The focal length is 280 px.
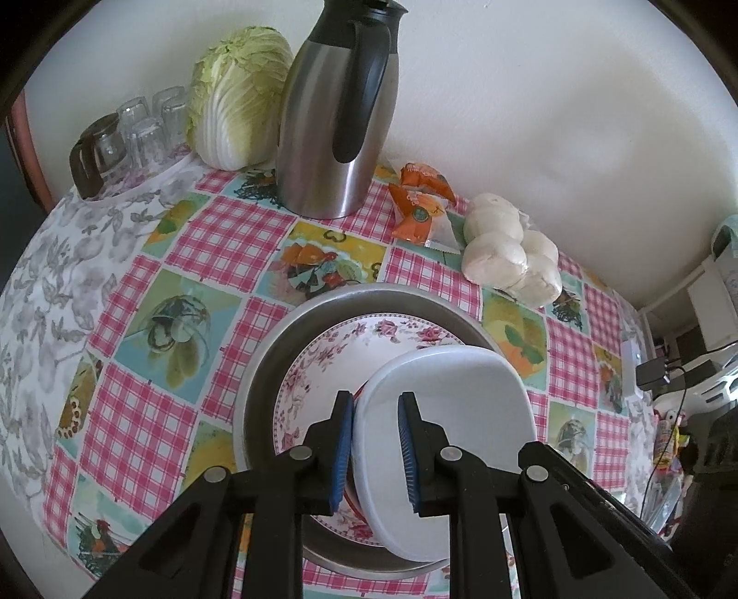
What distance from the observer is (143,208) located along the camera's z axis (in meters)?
0.273

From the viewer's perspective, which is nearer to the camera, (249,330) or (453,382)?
(453,382)

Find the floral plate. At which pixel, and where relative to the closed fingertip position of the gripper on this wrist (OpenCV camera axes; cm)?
[322,363], offset (-3.9, -0.4, 8.3)

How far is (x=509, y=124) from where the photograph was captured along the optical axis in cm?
32.0

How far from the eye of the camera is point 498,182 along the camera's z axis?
415mm

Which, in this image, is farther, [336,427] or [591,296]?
[591,296]

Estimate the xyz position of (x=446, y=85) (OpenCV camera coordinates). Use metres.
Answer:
(0.107, -0.350, 0.295)

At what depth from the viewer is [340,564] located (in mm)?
136

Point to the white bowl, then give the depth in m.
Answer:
(442, 414), 0.159 m

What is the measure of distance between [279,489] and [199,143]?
1.304 feet

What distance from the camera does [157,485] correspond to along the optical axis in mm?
165

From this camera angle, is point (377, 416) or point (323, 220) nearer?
point (377, 416)

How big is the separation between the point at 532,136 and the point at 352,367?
1.437 feet

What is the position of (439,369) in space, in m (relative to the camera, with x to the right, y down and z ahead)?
(0.035, 0.024, 0.147)

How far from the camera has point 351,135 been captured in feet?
0.623

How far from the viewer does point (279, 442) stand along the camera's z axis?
16.8cm

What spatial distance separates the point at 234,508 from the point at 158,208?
0.395 m

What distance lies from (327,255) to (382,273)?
0.065 m

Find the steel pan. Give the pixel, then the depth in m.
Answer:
(272,368), 0.186 m

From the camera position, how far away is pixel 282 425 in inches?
6.92
